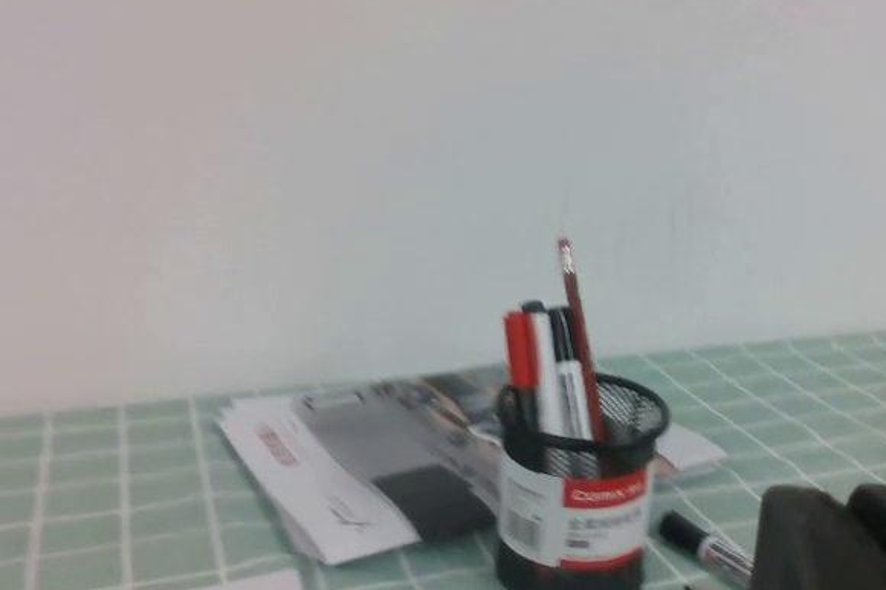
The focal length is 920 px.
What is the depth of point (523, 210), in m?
0.777
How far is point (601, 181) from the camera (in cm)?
79.2
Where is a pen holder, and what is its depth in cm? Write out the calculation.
Position in the image: (575, 497)
Opposite edges: (500, 493), (649, 493)
Size in the image = 649 − 500 = 149 px
Real size ≈ 8.0 cm
Depth = focal length × real size ÷ size in the image = 920 × 8.0 ÷ 149 = 49.4 cm
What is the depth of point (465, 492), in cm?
59.3
